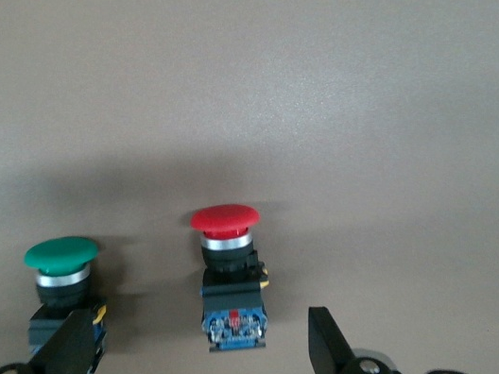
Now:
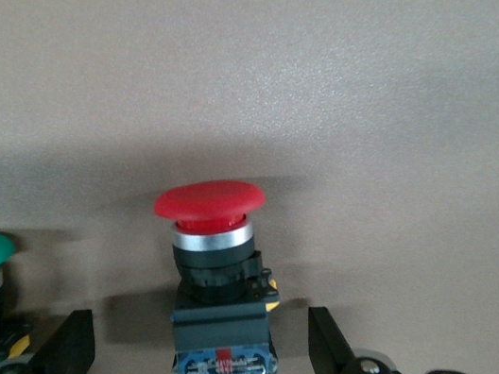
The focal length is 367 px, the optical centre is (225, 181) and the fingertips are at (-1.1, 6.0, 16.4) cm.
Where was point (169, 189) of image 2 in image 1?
[198, 209]
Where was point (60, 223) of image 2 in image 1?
[124, 231]
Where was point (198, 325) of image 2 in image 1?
[217, 296]
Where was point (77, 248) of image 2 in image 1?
[136, 249]
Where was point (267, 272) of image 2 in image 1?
[261, 264]
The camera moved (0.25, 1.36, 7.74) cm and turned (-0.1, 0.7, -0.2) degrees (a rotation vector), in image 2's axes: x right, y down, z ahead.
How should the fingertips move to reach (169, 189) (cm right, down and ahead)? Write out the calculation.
Match in image 1: (198, 209)
Lens distortion: small
With the camera's turn undone = (198, 209) rotated by (0.1, -0.7, 0.2) degrees = (193, 208)
Shift in x = 193 - 169 = 24 px
Pixels from centre = 193 - 225 = -32 px
Depth = (focal length × move right - pixels from centre × move ahead) / shift = (367 × 0.25 - (-32) × 7.74) / 24 = (91.75 - (-247.68)) / 24 = 339.43 / 24 = 14.1 cm
Right of the camera = (x - centre x) × depth / focal length = (169 - 225) × 14.1 / 367 = -2.2 cm
Down from the camera = (y - centre y) × depth / focal length = (189 - 181) × 14.1 / 367 = 0.3 cm
From the fingertips = (right, down, depth) - fingertips = (-2.2, 0.3, 14.1) - (-1.1, 6.0, 16.4) = (-1.1, -5.7, -2.3) cm
Would the fingertips close on that exact spot? no
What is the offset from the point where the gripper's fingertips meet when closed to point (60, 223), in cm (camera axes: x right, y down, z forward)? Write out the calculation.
Match in image 1: (124, 231)
Lens distortion: small
With the camera's turn undone = (124, 231) rotated by (0.1, -0.7, 0.2) degrees = (119, 230)
Shift in x = 119 - 60 = 59 px
Pixels from centre = 119 - 225 = -106 px
Depth = (focal length × move right - pixels from centre × move ahead) / shift = (367 × 0.25 - (-106) × 7.74) / 59 = (91.75 - (-820.44)) / 59 = 912.19 / 59 = 15.5 cm
Right of the camera = (x - centre x) × depth / focal length = (60 - 225) × 15.5 / 367 = -7.0 cm
Down from the camera = (y - centre y) × depth / focal length = (223 - 181) × 15.5 / 367 = 1.8 cm
From the fingertips = (right, down, depth) - fingertips = (-7.0, 1.8, 15.5) - (-1.1, 6.0, 16.4) = (-5.9, -4.2, -0.9) cm
Would the fingertips close on that exact spot? no
